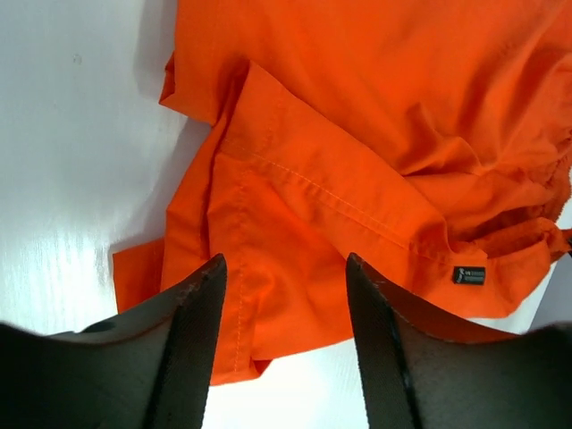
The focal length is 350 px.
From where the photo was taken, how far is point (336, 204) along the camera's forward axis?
0.21 m

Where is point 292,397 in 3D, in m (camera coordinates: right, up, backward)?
(0.005, -0.151, -0.290)

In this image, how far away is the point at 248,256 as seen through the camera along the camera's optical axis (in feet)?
0.68

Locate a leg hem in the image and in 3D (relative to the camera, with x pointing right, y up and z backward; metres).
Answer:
(225, 215), at (-0.034, 0.001, -0.197)

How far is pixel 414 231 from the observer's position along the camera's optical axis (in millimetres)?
253

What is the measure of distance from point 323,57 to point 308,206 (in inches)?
3.40

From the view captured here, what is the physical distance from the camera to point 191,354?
0.10 meters

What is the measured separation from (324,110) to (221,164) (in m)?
0.07

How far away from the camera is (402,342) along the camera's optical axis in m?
0.07

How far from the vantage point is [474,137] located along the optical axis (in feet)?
0.91

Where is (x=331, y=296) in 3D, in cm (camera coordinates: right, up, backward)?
(3.2, -5.7, -25.2)

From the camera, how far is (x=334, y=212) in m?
0.21

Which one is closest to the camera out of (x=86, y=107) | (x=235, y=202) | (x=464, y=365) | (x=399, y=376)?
(x=464, y=365)

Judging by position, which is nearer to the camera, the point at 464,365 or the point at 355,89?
the point at 464,365

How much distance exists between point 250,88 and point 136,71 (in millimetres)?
51

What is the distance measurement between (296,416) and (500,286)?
21.2cm

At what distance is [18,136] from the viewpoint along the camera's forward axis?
0.455ft

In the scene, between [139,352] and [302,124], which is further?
[302,124]
